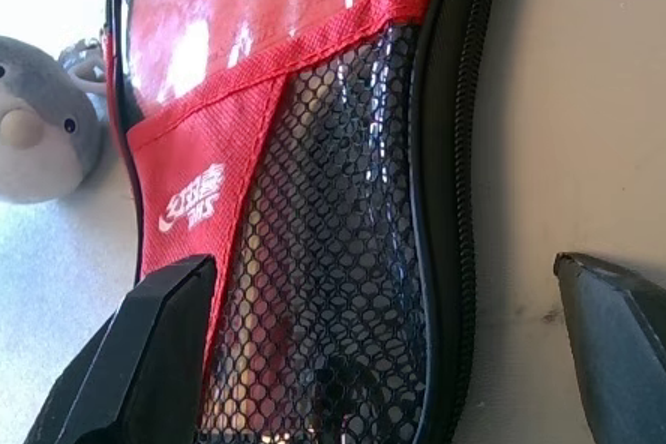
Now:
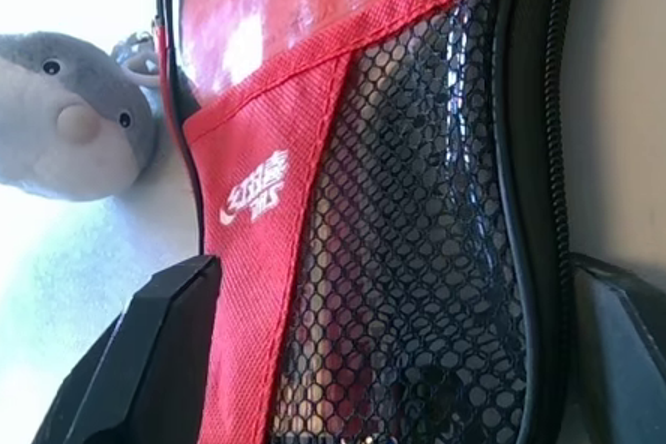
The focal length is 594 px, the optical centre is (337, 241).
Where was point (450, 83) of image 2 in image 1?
[372, 109]
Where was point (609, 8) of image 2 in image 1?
[518, 47]
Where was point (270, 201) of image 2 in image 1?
[206, 211]
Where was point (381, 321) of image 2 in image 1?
[302, 326]
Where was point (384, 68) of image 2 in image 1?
[316, 91]
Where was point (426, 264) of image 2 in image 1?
[345, 275]
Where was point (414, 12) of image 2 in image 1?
[344, 42]
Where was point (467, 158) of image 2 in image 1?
[384, 178]
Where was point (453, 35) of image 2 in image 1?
[377, 65]
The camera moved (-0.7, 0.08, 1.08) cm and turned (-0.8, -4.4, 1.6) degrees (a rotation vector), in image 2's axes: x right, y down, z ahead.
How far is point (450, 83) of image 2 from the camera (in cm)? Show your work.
Match in image 1: (372, 109)
Lens distortion: small
Without the rotation = (372, 109) rotated by (0.8, 4.4, -1.6) degrees = (414, 98)
Parallax in x = 414 − 450 = -36 px
Pixels from centre = 414 − 337 = 77 px
Depth = (focal length × move right − pixels from centre × move ahead) ÷ parallax = (594 × (-0.7) − 77 × 1.08) ÷ (-36) = (-415.8 − 83.16) ÷ (-36) = -498.96 ÷ (-36) = 13.9 cm
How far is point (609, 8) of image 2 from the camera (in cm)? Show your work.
Match in image 1: (518, 47)
Lens distortion: small
Without the rotation = (518, 47) rotated by (0.8, 4.4, -1.6) degrees = (564, 27)
Parallax in x = 564 − 609 = -45 px
Pixels from centre = 564 − 337 = 227 px
Depth = (focal length × move right − pixels from centre × move ahead) ÷ parallax = (594 × (-0.7) − 227 × 1.08) ÷ (-45) = (-415.8 − 245.16) ÷ (-45) = -660.96 ÷ (-45) = 14.7 cm
